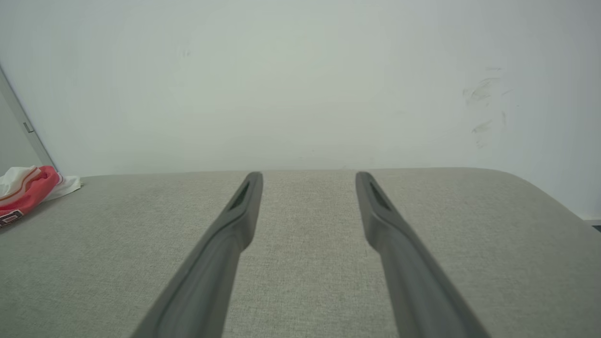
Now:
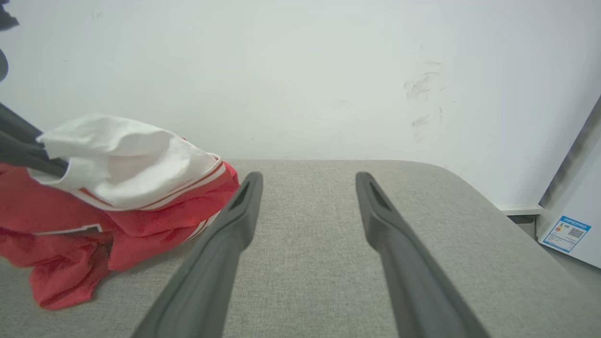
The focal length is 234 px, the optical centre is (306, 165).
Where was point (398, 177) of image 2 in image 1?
[464, 183]
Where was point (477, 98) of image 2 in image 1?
[544, 100]
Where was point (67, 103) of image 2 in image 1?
[163, 129]
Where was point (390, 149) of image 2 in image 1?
[450, 157]
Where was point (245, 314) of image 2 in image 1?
[341, 294]
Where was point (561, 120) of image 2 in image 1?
out of view
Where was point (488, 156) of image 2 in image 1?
[561, 160]
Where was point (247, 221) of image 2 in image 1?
on the gripper
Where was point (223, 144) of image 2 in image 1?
[288, 158]
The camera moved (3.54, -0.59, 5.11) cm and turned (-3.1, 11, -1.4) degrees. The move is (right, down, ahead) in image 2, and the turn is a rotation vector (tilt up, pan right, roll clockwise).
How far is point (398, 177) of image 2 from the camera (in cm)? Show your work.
In image 1: (464, 183)
Lens distortion: small
With the camera's turn undone = (464, 183) rotated by (3.1, -11, 1.4) degrees = (405, 172)
Shift in x = 405 - 398 = 7 px, too small to triangulate
Depth by eye ~ 39.8 cm
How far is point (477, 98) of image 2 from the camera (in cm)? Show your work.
In image 1: (544, 100)
Lens distortion: too large to triangulate
Depth by eye ~ 58.9 cm
